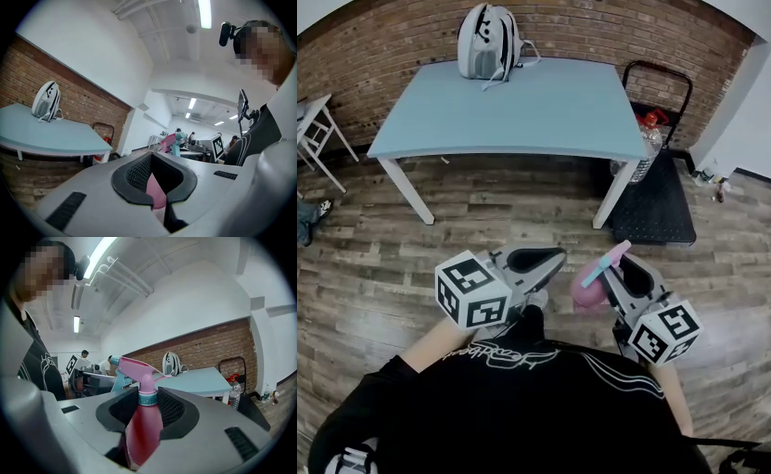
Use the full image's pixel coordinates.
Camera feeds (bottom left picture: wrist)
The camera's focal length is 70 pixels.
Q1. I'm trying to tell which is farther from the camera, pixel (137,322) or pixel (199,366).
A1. Pixel (137,322)

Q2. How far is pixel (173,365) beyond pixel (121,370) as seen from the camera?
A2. 97.7 centimetres

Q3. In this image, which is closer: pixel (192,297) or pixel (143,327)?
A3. Pixel (192,297)

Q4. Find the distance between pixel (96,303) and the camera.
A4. 169.6 centimetres

